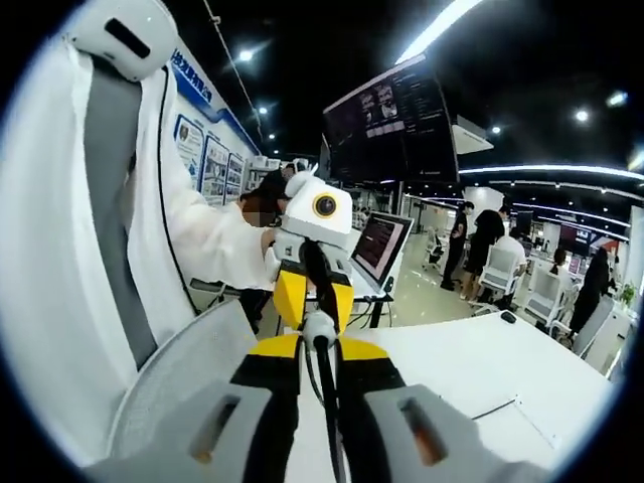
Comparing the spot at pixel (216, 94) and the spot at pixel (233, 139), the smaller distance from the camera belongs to the spot at pixel (216, 94).
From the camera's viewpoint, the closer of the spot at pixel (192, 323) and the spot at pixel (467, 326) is the spot at pixel (192, 323).
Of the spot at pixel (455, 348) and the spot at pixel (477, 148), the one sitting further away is the spot at pixel (477, 148).
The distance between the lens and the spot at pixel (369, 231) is 32.6 in.
